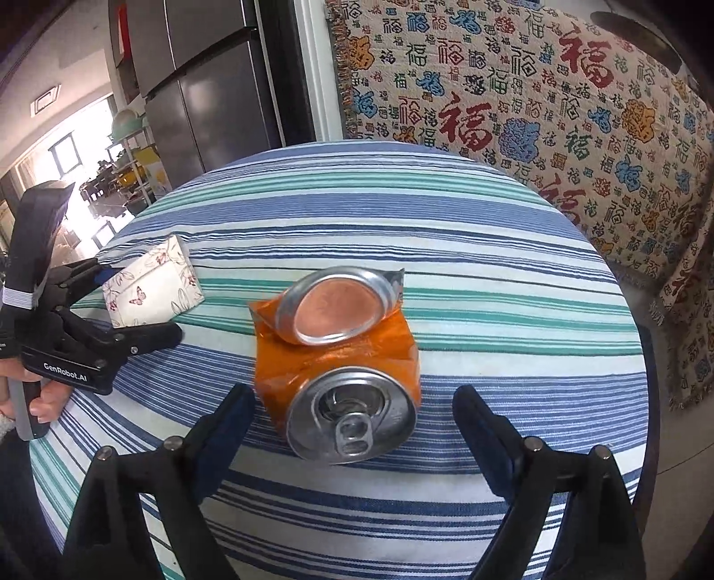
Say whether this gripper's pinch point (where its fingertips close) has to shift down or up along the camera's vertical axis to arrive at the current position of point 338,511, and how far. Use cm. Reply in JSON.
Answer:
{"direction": "down", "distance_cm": 5.5}

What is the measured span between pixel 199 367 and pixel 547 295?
25.0cm

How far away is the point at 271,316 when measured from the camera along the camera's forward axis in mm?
98

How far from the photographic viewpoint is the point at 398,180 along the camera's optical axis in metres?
0.30

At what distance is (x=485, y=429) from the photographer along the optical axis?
81 millimetres

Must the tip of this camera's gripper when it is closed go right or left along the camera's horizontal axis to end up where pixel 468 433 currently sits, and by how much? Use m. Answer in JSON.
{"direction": "right", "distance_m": 0.044}

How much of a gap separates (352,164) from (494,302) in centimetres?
27.5

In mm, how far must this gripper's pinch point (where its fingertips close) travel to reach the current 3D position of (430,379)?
42

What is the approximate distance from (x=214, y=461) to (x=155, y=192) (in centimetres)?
190.7

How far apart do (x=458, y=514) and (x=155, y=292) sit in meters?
0.23

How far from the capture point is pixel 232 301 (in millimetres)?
188

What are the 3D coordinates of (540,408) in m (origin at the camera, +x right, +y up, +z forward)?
(0.103, -0.055, 0.118)

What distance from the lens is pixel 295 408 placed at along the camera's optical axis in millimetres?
87

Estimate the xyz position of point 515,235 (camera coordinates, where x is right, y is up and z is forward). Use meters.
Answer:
(0.152, 0.068, 0.217)

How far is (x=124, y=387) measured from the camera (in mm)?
144

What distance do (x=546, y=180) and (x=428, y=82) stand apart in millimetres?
331

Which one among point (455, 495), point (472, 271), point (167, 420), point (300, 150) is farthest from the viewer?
point (300, 150)

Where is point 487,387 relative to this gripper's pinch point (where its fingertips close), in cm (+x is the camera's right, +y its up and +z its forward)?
(7.2, -0.7, 0.2)

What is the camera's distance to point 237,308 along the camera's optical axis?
18.4 cm

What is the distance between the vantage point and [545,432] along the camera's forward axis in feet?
0.36

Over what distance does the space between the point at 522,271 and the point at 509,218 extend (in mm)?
84

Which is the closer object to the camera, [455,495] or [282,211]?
[455,495]

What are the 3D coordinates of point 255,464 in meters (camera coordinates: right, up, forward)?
(-0.048, -0.078, 0.115)

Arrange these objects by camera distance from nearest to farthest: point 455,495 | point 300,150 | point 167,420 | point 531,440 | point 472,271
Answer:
point 531,440 < point 455,495 < point 167,420 < point 472,271 < point 300,150

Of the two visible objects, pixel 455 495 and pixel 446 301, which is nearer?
pixel 455 495

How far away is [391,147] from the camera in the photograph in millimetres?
388
